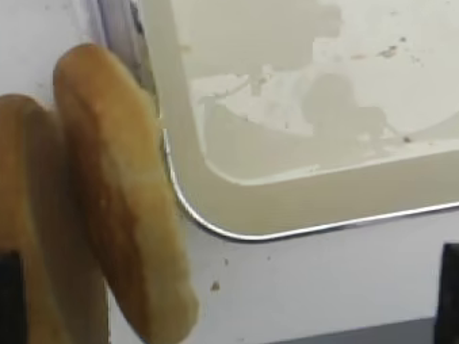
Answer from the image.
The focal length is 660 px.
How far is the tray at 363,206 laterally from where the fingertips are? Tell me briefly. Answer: Roughly 4.6 centimetres to the right for the tray at 363,206.
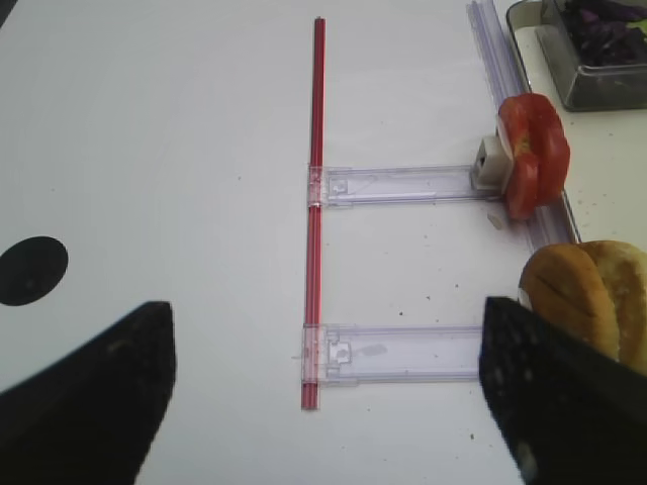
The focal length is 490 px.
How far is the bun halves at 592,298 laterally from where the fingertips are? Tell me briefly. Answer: Roughly 13.2 centimetres to the right for the bun halves at 592,298.
